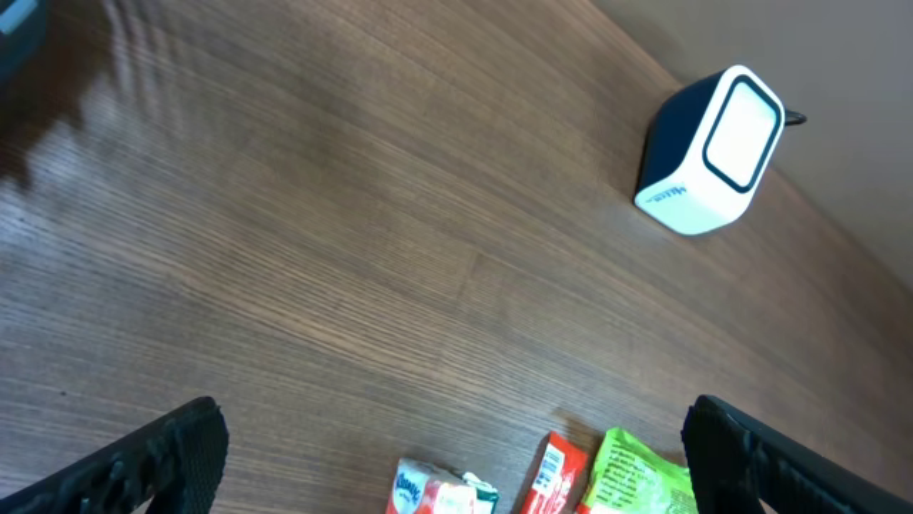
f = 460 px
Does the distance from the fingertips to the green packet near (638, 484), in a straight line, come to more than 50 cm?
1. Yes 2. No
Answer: 2. No
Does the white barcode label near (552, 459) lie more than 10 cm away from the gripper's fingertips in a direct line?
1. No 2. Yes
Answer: 2. Yes
